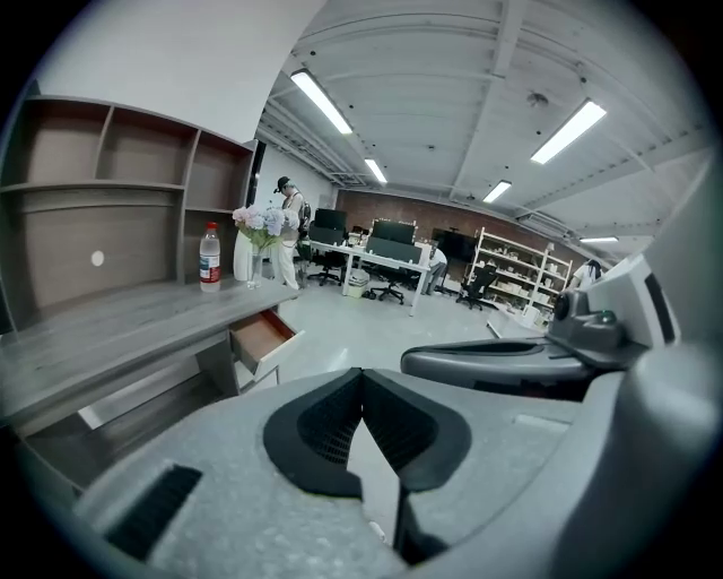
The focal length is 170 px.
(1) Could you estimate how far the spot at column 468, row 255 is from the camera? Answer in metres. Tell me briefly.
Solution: The depth of the spot at column 468, row 255 is 4.217 m.
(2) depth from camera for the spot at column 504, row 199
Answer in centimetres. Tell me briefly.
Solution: The camera is separated from the spot at column 504, row 199 by 327.2 cm.
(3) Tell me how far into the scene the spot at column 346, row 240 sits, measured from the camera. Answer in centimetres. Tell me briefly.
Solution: The depth of the spot at column 346, row 240 is 275.0 cm.
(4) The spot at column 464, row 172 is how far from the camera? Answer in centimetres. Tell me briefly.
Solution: The estimated depth of the spot at column 464, row 172 from the camera is 284.0 cm.
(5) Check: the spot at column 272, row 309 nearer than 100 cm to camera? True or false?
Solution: True
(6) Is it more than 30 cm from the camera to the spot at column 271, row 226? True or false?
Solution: True
